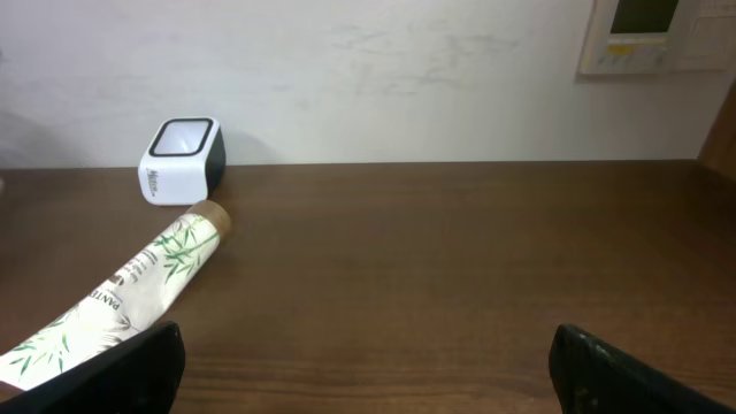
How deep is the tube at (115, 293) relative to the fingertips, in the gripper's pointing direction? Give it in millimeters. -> 162 millimeters
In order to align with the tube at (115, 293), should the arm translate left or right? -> left
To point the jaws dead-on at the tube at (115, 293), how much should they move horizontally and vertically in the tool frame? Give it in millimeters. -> 196 millimeters to the left, then 112 millimeters down
